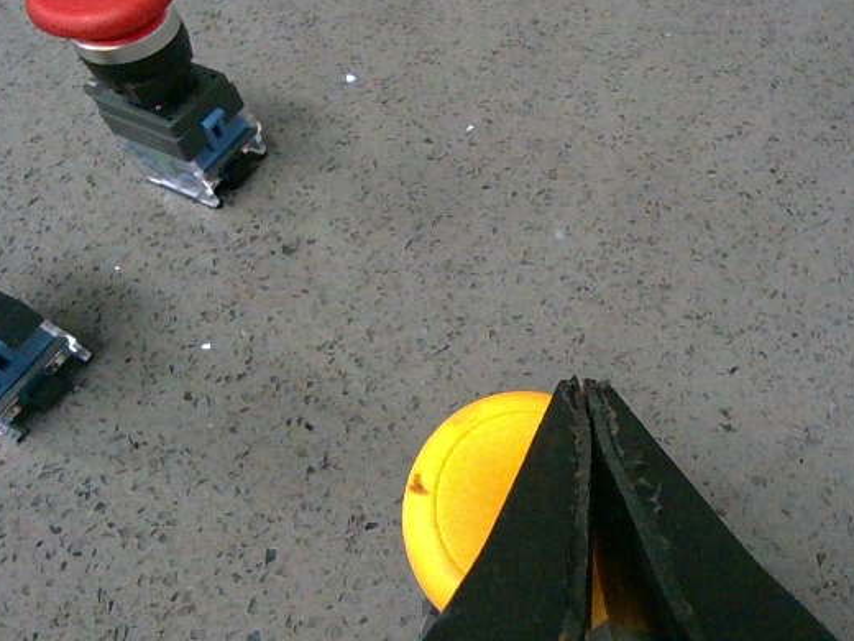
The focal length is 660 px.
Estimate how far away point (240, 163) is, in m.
0.23
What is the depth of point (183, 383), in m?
0.19
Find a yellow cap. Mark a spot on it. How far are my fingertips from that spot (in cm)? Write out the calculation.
Where the fingertips would meet: at (557, 401), depth ≈ 10.0 cm
Yellow cap: at (463, 472), depth ≈ 10.3 cm
Forward = object depth − fingertip depth = 10.3 − 10.0 = 0.3 cm
Right of the fingertips ≈ -1.5 cm
Down from the fingertips ≈ 1.2 cm
Total distance = √(forward² + right² + down²) = √(0.3² + (-1.5)² + 1.2²) = 1.9 cm
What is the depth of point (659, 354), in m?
0.20
